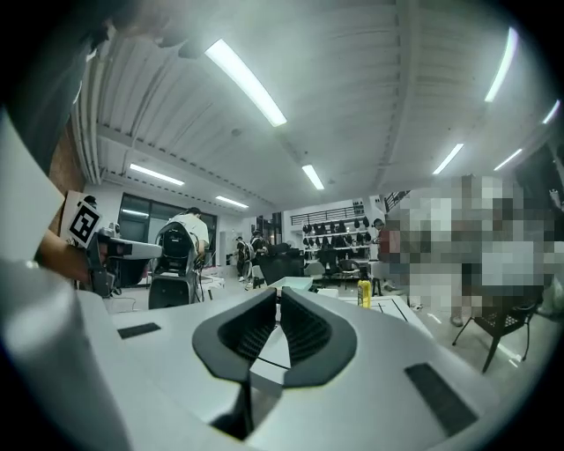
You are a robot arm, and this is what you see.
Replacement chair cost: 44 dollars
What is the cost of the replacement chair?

The replacement chair costs 44 dollars.

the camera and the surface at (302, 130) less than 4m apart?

yep

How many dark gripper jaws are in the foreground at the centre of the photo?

There are two dark gripper jaws.

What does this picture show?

It is a fisheye view past a dark two-jawed gripper into a bright workshop or office-like room with people, chairs, desks and shelves, with part of the right side pixelated.

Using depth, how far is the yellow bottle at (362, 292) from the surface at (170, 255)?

1.39m

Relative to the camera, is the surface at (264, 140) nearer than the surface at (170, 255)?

nope

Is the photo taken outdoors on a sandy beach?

No, it is taken inside a room.

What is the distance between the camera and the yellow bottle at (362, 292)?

0.50m

